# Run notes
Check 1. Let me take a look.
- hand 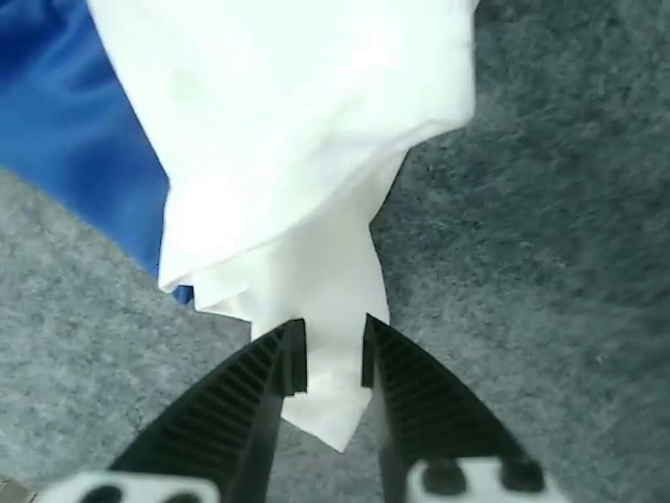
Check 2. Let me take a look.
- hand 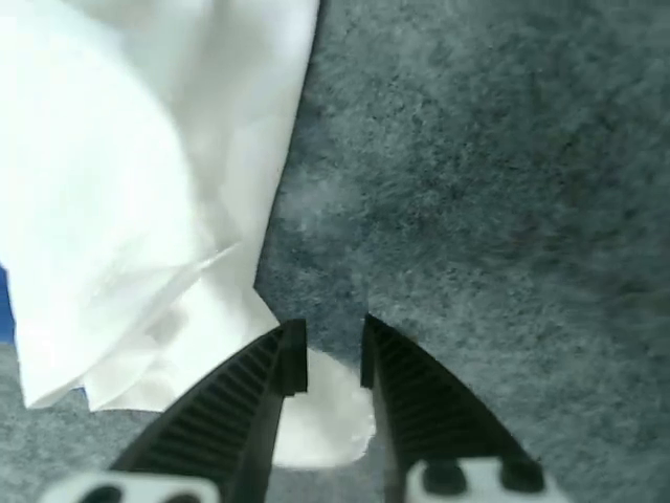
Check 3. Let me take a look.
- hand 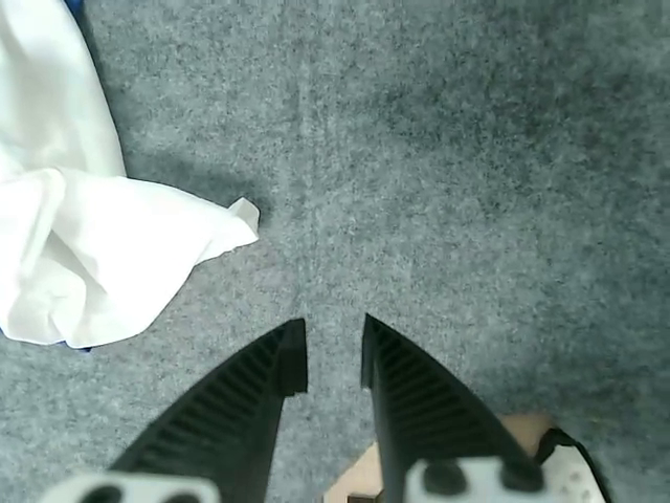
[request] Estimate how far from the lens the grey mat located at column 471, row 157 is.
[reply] Approx. 20.7 centimeters.
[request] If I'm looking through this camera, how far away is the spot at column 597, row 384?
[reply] Approx. 22.4 centimeters.
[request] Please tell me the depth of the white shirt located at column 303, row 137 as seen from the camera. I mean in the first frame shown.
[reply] Approx. 9.0 centimeters.
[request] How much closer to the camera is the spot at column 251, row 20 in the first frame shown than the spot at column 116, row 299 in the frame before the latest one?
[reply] 2.2 centimeters.
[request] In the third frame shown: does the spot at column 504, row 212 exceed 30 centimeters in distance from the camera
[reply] Nope.
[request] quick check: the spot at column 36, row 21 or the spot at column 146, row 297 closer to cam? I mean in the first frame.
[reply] The spot at column 36, row 21.
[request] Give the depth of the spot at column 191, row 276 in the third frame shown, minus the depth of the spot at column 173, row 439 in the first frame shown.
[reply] 14.5 centimeters.
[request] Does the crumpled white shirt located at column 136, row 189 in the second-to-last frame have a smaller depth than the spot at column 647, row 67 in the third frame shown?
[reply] Yep.
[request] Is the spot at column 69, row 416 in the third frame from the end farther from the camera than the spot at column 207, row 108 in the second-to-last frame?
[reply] Yep.
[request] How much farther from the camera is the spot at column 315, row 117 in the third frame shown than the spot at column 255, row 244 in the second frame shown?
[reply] 5.3 centimeters.
